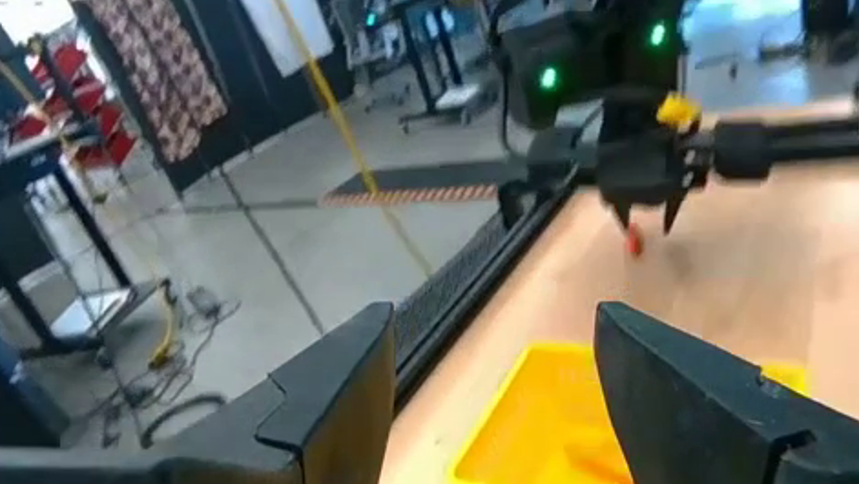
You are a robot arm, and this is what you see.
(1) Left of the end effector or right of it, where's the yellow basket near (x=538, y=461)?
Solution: right
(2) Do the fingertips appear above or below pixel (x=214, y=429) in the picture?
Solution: above
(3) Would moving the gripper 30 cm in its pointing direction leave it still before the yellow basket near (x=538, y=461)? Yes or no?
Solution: no
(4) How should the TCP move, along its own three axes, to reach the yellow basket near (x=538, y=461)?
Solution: right: 4.5 cm, down: 18.6 cm and forward: 18.3 cm
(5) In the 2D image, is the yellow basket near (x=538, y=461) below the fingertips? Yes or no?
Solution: yes
